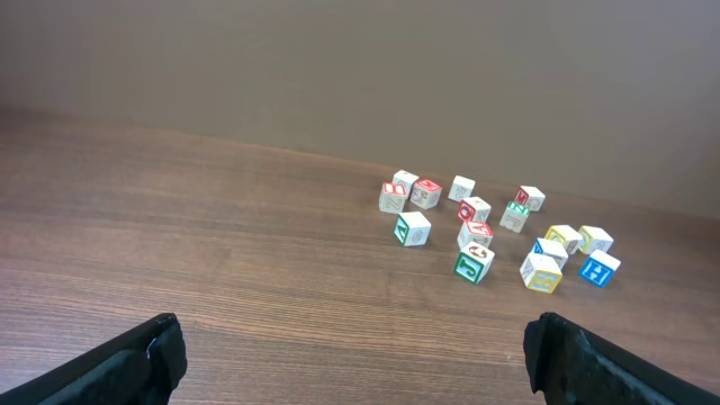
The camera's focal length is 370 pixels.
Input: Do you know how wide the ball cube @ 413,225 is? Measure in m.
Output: 0.040 m
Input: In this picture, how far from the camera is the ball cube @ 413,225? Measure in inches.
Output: 16.3 in
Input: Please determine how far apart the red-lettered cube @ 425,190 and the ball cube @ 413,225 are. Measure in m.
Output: 0.104 m
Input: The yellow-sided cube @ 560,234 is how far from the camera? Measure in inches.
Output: 18.5 in
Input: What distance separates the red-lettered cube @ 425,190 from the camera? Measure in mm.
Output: 505 mm
